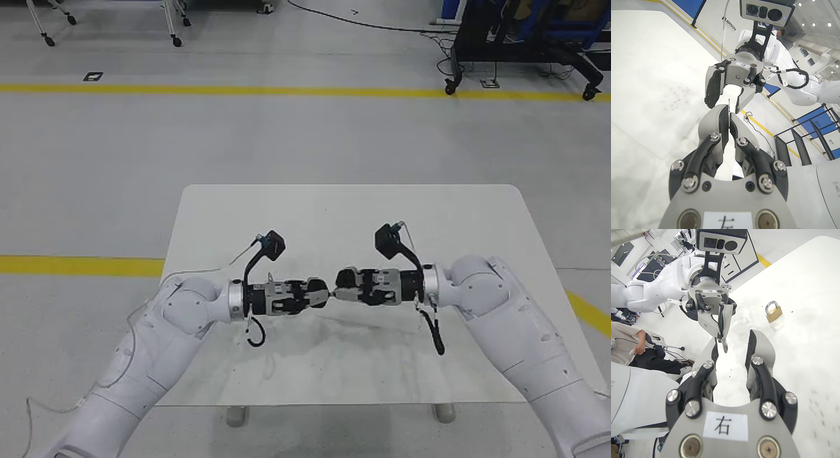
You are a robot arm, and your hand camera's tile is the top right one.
<question>What is the true 3D distance from point (623, 122) to point (714, 76)?</question>
<answer>19.4 centimeters or so.</answer>
<question>Looking at this photo, what's the depth of point (685, 70)?</question>
<answer>Roughly 38.7 centimeters from the viewpoint.</answer>
<question>How far does the camera sit from point (746, 95)?</question>
<answer>Around 15.5 centimeters.</answer>
<question>Identify whichever of point (714, 76) and point (771, 102) lies farther from the camera.</question>
<answer>Point (771, 102) is farther.</answer>
